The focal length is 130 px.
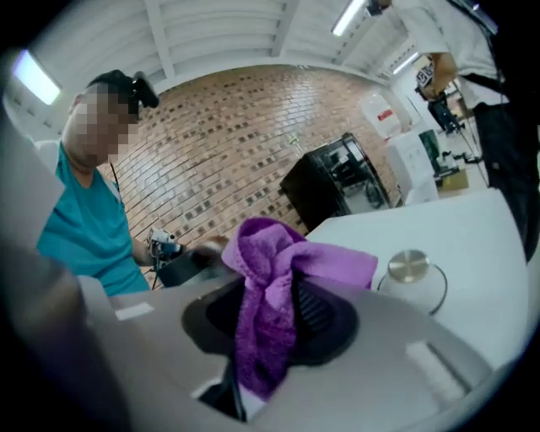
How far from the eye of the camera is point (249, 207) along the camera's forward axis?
80.9cm

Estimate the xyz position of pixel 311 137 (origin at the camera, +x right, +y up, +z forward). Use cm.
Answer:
(35.5, 64.5, 100.0)

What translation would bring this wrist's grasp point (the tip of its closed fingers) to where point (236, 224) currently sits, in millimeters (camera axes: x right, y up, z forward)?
(-210, -36, 672)

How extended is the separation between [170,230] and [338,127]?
5.681 feet

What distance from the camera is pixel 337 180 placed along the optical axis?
494mm

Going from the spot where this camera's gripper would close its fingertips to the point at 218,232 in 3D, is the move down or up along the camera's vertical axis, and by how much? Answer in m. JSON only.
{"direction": "down", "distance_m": 0.082}

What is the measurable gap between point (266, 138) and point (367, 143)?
124.9 cm

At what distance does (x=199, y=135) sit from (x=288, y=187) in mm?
750

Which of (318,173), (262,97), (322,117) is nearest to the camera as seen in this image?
(318,173)

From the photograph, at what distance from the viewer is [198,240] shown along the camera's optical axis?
2.335 ft

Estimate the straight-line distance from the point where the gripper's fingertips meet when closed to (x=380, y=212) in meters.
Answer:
0.41

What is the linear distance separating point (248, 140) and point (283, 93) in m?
0.73

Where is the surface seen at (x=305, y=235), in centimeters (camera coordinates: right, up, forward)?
(23.9, -17.9, 87.5)

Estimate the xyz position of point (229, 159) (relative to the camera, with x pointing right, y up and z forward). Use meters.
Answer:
(-0.288, 0.352, 0.811)

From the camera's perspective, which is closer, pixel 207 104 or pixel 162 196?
pixel 162 196

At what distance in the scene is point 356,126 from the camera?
1.20 meters

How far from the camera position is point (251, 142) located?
33.92 inches

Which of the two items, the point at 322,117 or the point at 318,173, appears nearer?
the point at 318,173

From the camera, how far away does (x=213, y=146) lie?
0.80 metres

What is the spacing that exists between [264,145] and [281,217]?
541mm

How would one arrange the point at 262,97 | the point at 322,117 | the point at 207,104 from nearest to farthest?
the point at 207,104 < the point at 262,97 < the point at 322,117

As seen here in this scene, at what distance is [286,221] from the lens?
0.86 metres

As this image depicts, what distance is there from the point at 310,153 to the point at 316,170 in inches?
2.79

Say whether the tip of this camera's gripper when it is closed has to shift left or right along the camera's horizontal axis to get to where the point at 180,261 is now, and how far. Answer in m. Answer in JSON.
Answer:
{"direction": "left", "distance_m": 0.106}

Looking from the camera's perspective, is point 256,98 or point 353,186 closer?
point 353,186

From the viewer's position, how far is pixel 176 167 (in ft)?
2.36

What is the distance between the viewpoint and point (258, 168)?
0.85 metres
